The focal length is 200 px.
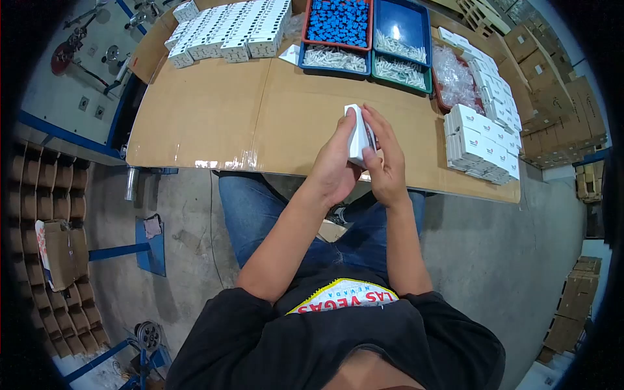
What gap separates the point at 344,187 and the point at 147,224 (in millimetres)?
1658

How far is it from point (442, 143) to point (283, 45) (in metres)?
0.652

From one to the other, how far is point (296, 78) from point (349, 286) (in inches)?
23.45

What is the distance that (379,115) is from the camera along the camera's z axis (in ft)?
0.966

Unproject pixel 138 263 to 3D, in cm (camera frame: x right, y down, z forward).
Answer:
(-151.5, 57.0, 116.4)

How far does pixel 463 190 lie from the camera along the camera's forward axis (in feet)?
1.830

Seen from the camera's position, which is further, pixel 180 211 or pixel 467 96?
pixel 180 211

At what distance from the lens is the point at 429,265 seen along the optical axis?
4.025 feet

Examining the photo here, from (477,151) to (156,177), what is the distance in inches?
71.95

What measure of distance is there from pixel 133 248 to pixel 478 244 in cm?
293.2

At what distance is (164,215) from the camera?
1.202 m

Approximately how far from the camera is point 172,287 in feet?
3.876

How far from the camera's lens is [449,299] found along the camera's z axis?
121.5 cm

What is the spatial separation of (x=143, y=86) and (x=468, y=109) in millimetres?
1245

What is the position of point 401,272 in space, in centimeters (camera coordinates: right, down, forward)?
(17.6, 14.8, 34.8)

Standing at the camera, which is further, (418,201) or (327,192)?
(418,201)

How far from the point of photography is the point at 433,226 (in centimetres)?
124.7

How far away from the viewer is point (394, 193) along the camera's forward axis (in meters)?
0.301

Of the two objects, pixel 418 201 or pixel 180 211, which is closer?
pixel 418 201

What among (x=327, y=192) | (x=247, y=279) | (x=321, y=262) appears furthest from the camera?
(x=321, y=262)

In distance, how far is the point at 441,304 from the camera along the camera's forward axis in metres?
0.271

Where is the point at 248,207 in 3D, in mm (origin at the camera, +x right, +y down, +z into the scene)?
(-173, 26, 522)

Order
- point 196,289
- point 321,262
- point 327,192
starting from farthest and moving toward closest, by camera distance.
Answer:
point 196,289 > point 321,262 > point 327,192
